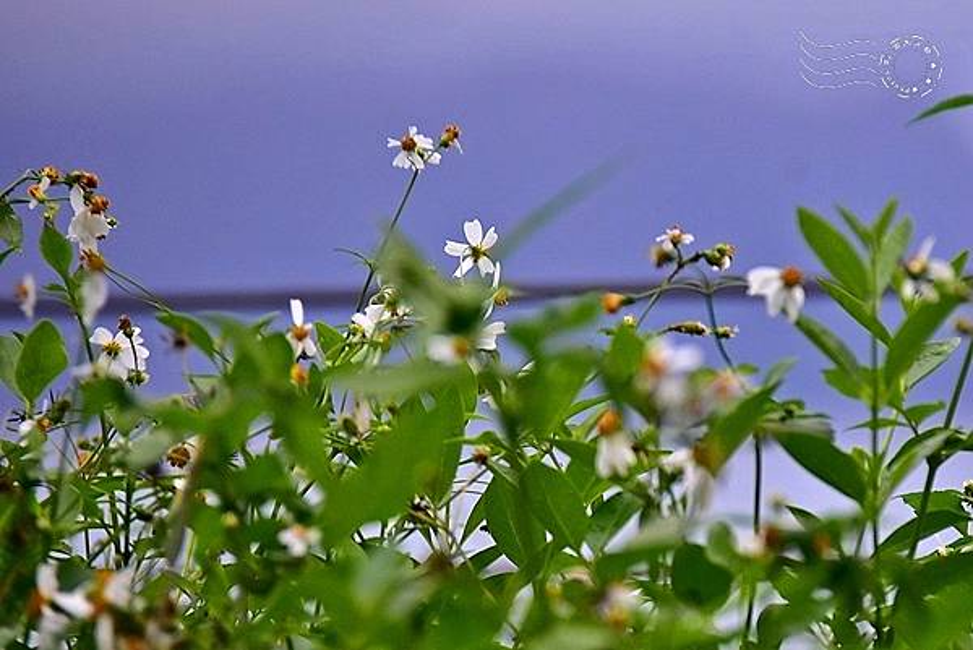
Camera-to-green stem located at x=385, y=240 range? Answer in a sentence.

The camera is 1.07 m from the green stem located at x=385, y=240.

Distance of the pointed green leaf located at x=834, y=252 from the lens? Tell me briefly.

Its depth is about 1.13 m.

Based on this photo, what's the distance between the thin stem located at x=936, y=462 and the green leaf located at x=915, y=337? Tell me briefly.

0.11 m or so.

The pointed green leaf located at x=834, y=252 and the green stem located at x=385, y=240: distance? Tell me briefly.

The distance is about 0.24 m.

